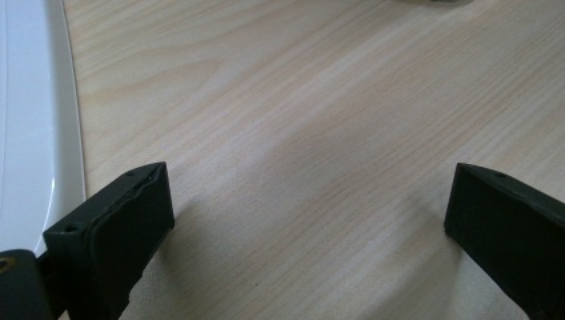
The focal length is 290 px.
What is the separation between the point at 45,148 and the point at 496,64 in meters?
0.19

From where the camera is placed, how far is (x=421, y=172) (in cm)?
10.9

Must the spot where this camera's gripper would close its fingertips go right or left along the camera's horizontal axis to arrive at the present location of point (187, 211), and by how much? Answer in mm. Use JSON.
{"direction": "left", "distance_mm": 44}

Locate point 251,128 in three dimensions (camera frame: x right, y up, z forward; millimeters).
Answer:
(-13, 13, 118)

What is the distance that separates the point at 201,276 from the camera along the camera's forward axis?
9.4 cm

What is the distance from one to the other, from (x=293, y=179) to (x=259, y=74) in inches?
2.08

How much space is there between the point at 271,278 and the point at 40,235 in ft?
0.25

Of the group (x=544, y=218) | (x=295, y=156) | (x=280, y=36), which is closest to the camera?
(x=544, y=218)

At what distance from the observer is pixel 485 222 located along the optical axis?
2.90 inches

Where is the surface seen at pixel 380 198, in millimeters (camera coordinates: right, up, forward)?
(35, -14, 105)

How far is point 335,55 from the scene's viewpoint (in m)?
0.13

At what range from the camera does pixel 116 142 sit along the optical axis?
116 millimetres

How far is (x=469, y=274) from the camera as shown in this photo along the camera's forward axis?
3.68 inches

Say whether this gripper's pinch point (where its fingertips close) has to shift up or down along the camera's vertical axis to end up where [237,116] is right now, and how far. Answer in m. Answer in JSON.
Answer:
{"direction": "up", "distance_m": 0.025}

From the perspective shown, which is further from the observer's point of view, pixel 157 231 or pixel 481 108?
pixel 481 108

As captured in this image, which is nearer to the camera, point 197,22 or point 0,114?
point 0,114

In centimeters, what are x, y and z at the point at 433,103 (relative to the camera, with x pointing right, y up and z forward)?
(6.4, 2.4, 12.2)

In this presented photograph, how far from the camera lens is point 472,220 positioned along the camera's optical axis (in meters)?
0.08

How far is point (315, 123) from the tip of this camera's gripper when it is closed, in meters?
0.02

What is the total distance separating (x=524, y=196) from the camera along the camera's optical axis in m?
0.07

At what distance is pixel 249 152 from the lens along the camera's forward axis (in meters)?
0.11

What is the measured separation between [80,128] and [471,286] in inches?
6.14

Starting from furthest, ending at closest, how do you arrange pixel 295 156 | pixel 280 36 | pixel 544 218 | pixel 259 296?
pixel 280 36, pixel 295 156, pixel 259 296, pixel 544 218

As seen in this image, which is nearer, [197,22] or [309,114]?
[309,114]

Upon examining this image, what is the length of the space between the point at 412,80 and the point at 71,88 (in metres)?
0.15

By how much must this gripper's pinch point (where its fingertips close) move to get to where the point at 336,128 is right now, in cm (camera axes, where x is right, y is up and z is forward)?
(1.2, 2.0, 0.4)
